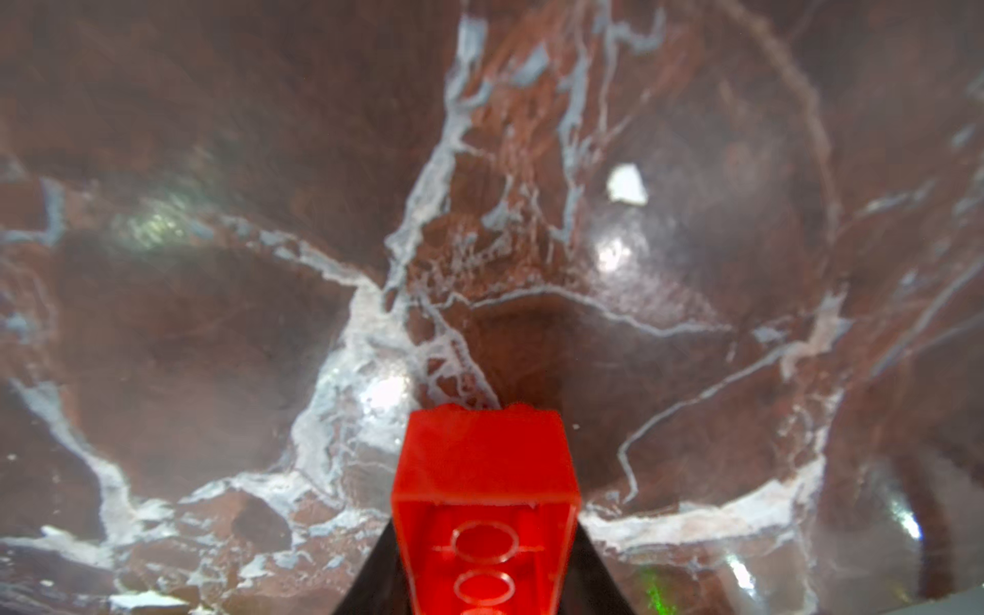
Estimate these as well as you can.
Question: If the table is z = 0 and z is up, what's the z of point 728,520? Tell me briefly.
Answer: Relative to the table, the height of point 728,520 is 0 mm.

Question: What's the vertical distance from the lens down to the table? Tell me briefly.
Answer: The camera is 60 mm above the table.

